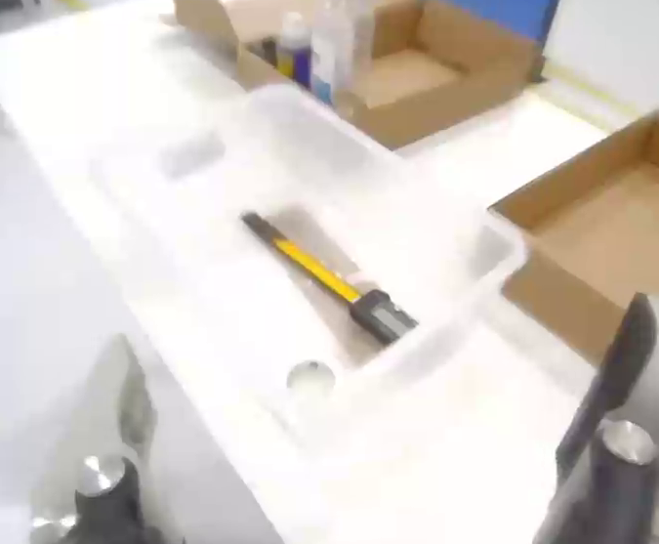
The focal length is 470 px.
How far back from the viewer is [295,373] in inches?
13.90

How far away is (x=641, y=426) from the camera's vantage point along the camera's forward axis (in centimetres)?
7.0

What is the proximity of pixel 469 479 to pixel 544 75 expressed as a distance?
281.1 centimetres

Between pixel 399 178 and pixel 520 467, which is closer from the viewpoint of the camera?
pixel 520 467

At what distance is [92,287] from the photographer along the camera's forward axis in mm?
1504

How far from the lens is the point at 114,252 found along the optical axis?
462mm

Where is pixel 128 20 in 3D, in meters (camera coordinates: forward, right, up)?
(0.856, -0.343, 0.425)

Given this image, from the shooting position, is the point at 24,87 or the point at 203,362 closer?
the point at 203,362

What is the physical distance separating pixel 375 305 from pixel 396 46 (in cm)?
52.9

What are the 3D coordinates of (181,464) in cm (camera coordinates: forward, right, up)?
(102.1, -33.0, -42.3)

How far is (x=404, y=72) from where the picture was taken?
0.705 metres

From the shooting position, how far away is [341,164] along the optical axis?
45.6 centimetres

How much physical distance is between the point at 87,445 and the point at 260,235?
38.1 centimetres

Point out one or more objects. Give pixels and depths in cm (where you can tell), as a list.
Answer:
- clear plastic bin [309,108]
- empty cardboard box [639,227]: 46.8 cm
- white ring [309,377]

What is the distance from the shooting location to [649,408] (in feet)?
0.232

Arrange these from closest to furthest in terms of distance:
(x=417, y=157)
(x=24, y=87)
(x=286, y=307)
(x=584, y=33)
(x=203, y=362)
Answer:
(x=203, y=362) → (x=286, y=307) → (x=417, y=157) → (x=24, y=87) → (x=584, y=33)

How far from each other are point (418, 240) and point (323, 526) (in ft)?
0.790

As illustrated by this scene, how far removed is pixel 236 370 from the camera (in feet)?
1.202
